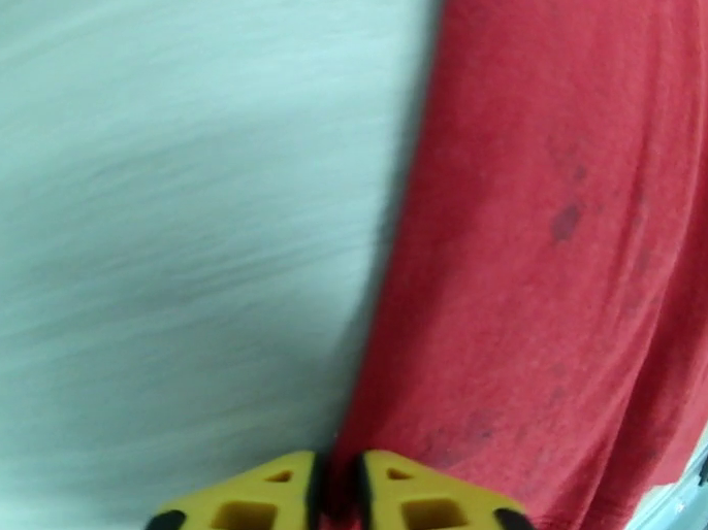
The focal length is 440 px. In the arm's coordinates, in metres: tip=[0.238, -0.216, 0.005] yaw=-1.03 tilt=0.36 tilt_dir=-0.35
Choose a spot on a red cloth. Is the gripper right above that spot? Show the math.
Red cloth: pixel (544, 358)
Going straight down, the gripper lands at: (334, 477)
Gap right in the image ≈ 0.052 m
Gap up in the image ≈ 0.023 m
Image right, in the arm's axes = (cos(yaw), sin(yaw)) = (cos(-1.03), sin(-1.03)) = (0.515, -0.857)
Image up, in the arm's axes = (-sin(yaw), cos(yaw)) = (0.857, 0.515)
Move = gap right × image right + gap up × image up = 0.052 × (0.515, -0.857) + 0.023 × (0.857, 0.515) = (0.046, -0.033) m
Goal = tip + move = (0.238, -0.216) + (0.046, -0.033) = (0.284, -0.249) m
Length of the move = √(0.046² + (-0.033)²) = 0.057 m
Lined up (within 0.02 m)? 0.057 ≥ 0.02, so no
